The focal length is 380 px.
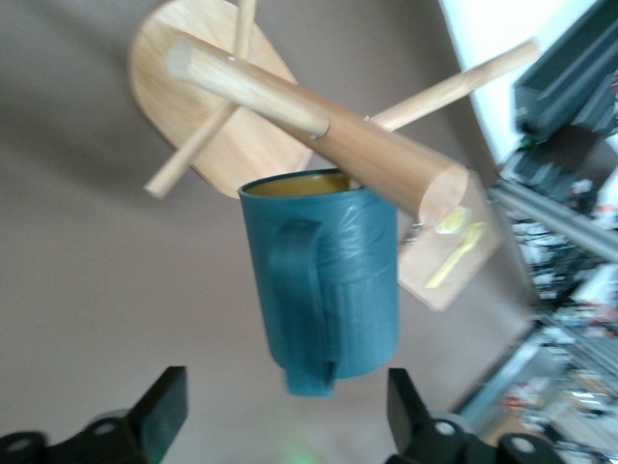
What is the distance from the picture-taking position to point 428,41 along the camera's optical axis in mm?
465

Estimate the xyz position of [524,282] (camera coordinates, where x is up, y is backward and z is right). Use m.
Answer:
(-0.155, -1.237, 0.708)

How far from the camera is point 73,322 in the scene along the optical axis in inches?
15.76

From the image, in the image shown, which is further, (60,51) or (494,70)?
(60,51)

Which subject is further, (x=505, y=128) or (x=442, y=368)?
(x=442, y=368)

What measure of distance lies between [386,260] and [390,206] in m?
0.026

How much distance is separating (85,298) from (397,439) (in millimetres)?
377

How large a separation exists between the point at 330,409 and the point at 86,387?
60.8cm

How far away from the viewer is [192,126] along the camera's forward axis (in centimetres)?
35.6

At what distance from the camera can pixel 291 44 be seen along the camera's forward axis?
1.222ft

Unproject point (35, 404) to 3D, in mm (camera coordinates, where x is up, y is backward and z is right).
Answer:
(-194, -429, -320)

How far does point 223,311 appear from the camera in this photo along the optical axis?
52.1 cm

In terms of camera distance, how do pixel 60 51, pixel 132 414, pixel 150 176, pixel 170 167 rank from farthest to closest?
pixel 150 176 → pixel 60 51 → pixel 170 167 → pixel 132 414

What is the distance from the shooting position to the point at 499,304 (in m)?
1.213

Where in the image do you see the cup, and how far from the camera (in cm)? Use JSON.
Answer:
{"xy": [323, 280], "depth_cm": 16.8}

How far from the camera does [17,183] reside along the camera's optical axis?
305 millimetres

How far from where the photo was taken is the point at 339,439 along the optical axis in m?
1.064

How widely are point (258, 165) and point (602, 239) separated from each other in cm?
56.8
